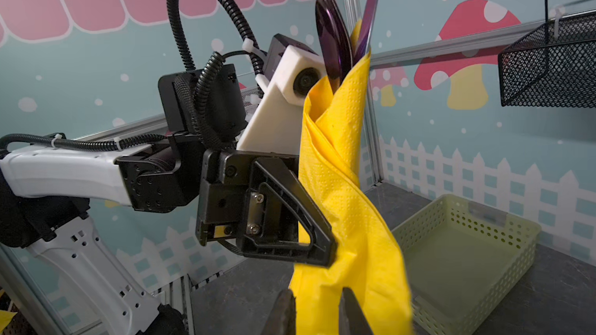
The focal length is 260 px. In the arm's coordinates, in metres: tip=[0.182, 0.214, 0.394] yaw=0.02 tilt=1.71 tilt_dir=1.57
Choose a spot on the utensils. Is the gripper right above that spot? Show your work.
Utensils: pixel (339, 37)
Going straight down, the gripper lands: below the image
Offset right in the image: about 0.033 m
Offset up in the image: about 0.077 m
Image right, in the arm's axes = (cos(yaw), sin(yaw)) = (cos(0.02), sin(0.02)) = (1.000, 0.020)
Image up, in the arm's axes = (-sin(yaw), cos(yaw)) = (-0.020, 1.000)
Move = offset right * image right + offset up * image up = 0.033 * (1.000, 0.020) + 0.077 * (-0.020, 1.000) = (0.031, 0.078) m
Goal = tip + move = (0.182, 0.214) + (0.031, 0.078) = (0.213, 0.292) m
Length of the move = sqrt(0.031^2 + 0.078^2) = 0.084 m
Lined up (within 0.02 m)? 0.084 >= 0.02, so no
